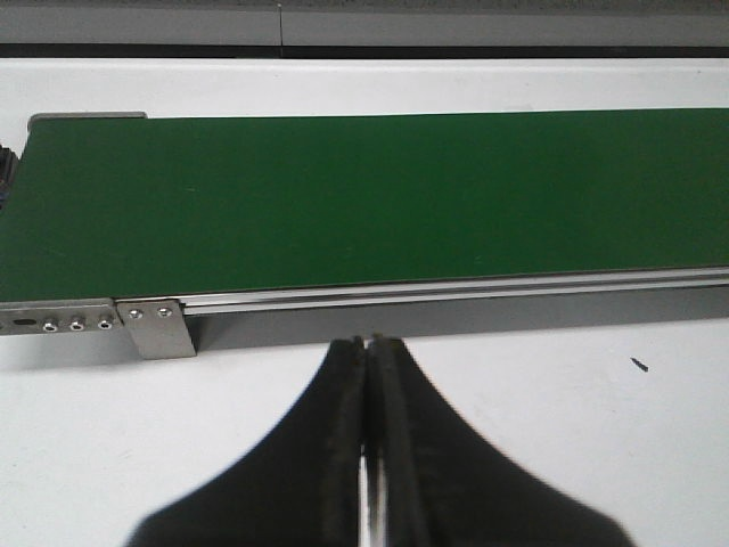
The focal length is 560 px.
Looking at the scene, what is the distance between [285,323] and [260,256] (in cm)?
7.1

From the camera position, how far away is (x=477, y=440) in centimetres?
7.5

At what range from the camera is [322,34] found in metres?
0.552

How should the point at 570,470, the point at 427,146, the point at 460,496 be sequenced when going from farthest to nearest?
the point at 427,146
the point at 570,470
the point at 460,496

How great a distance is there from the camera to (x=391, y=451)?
7.5 cm

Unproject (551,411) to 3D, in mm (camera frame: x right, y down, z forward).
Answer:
(120, 105, 361)

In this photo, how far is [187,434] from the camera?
33.7 centimetres

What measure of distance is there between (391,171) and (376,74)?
0.211m

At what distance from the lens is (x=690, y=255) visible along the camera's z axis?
13.96 inches

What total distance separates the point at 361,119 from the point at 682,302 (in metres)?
0.275

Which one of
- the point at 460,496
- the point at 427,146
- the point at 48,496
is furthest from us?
the point at 427,146

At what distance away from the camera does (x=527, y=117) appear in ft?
1.397

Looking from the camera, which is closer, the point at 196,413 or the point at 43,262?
the point at 43,262

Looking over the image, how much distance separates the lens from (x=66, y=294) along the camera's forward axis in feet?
1.012

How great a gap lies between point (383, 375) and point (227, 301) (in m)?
0.244

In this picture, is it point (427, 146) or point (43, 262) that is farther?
point (427, 146)

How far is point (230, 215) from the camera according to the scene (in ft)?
1.152

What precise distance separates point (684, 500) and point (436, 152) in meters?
0.266

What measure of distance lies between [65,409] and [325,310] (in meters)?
0.171

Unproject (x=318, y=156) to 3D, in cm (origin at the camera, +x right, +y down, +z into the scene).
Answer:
(-3.3, -6.4, 38.7)

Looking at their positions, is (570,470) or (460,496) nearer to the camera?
(460,496)

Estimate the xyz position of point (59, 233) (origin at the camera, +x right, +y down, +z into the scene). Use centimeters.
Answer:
(-18.1, -0.9, 33.4)

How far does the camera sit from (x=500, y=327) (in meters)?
0.396
